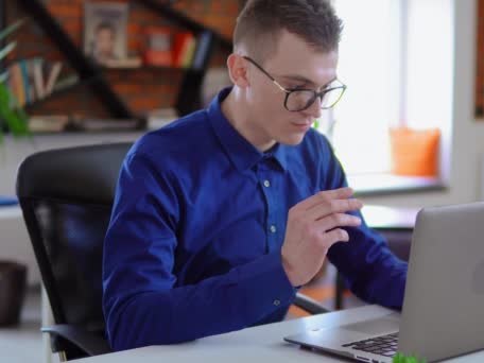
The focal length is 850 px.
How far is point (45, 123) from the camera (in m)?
4.63
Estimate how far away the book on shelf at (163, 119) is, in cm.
505.5
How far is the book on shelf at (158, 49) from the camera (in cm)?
506.2
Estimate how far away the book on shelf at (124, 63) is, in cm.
486.3
